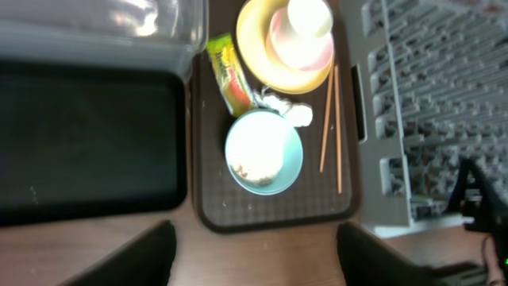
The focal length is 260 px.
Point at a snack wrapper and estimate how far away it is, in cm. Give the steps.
Position in the image: (235, 90)
Edges: (217, 80), (242, 71)
Span in pixels = sqrt((242 - 217)^2 + (80 - 71)^2) = 27 px
Physical span ≈ 4.3 cm
Depth = focal length * physical span / span in pixels = 260 * 4.3 / 27 = 41.4 cm
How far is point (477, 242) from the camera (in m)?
0.570
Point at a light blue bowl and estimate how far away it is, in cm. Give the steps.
Position in the image: (258, 118)
Edges: (234, 123), (292, 182)
Span in pixels = sqrt((292 - 234)^2 + (182 - 123)^2) = 83 px
Physical span ≈ 12.2 cm
Depth = focal length * physical span / span in pixels = 260 * 12.2 / 83 = 38.2 cm
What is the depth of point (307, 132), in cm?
45.4
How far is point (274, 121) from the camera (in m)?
0.390
